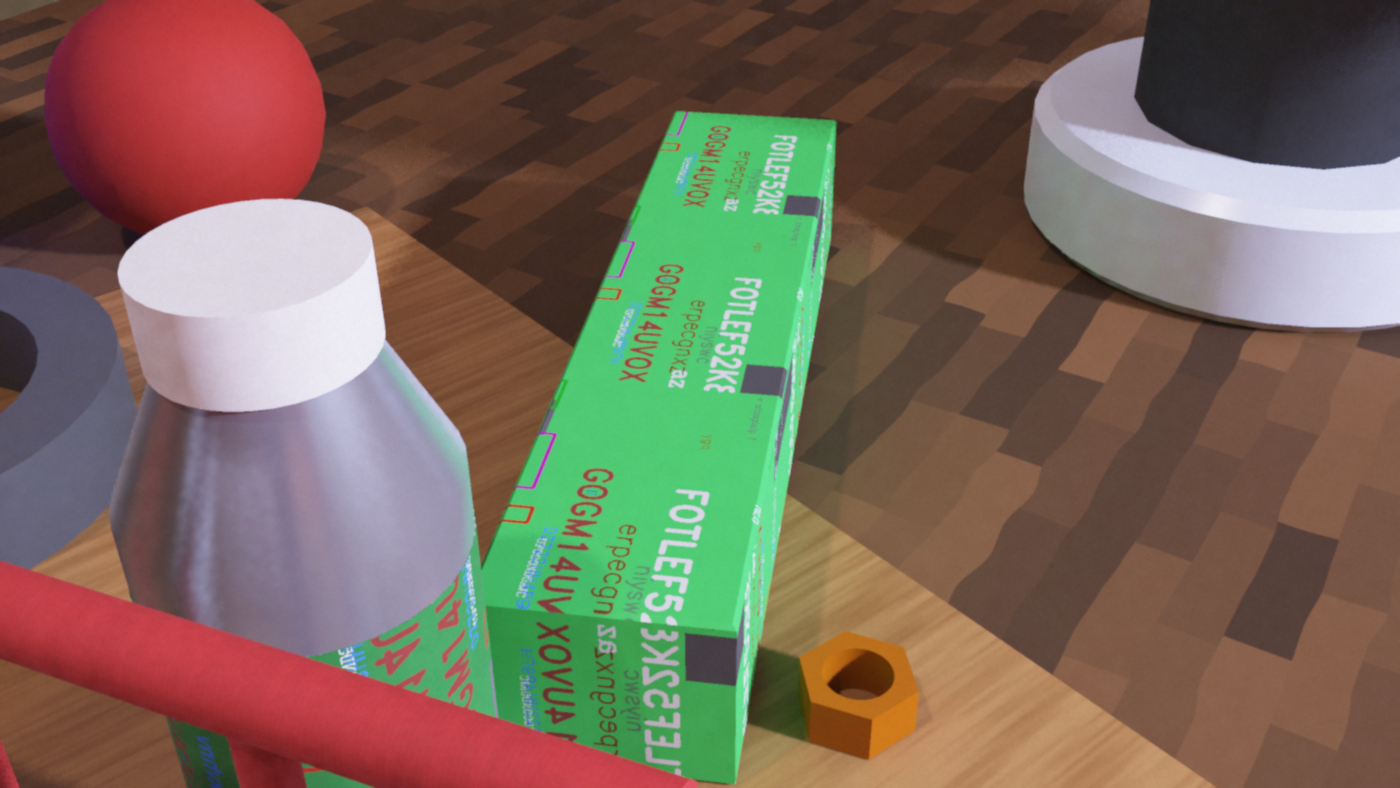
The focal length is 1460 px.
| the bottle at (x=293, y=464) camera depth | 18 cm. |
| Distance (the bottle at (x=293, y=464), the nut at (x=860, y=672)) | 13 cm. |
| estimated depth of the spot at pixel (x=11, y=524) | 29 cm. |
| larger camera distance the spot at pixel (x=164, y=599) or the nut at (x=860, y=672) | The nut at (x=860, y=672). |
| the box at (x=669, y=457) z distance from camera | 27 cm. |
